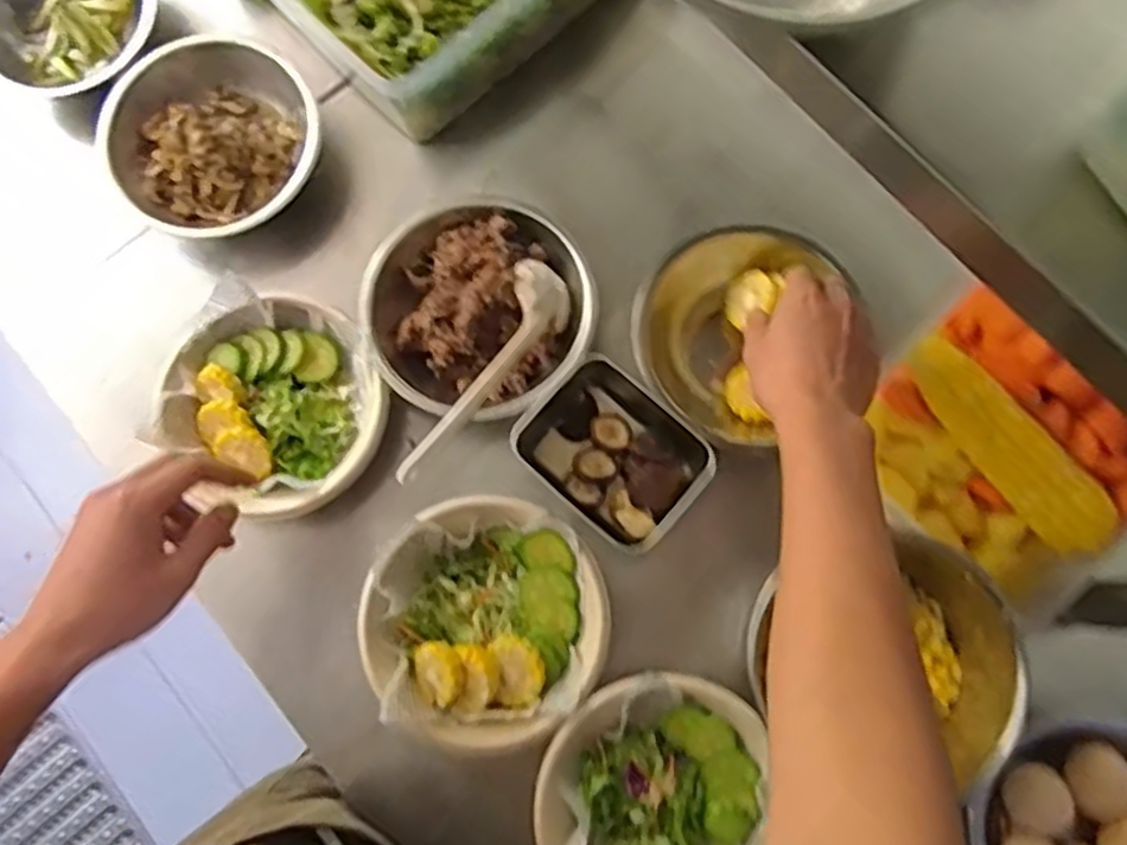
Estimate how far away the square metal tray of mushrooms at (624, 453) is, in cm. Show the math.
Edges: (532, 409), (672, 529)
Real size across the line of sight ≈ 15.1 cm
Size in pixels = √((672 - 532)² + (529 - 409)²) = 184 px
Focal length ≈ 810 px
Distance = focal length × real size / size in pixels = 810 × 15.1 / 184 = 66.5 cm
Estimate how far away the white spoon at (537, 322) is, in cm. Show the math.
Edges: (533, 259), (403, 483)
Real size across the line of sight ≈ 20.7 cm
Size in pixels = √((533 - 403)² + (483 - 259)²) = 259 px
Distance = focal length × real size / size in pixels = 810 × 20.7 / 259 = 64.7 cm
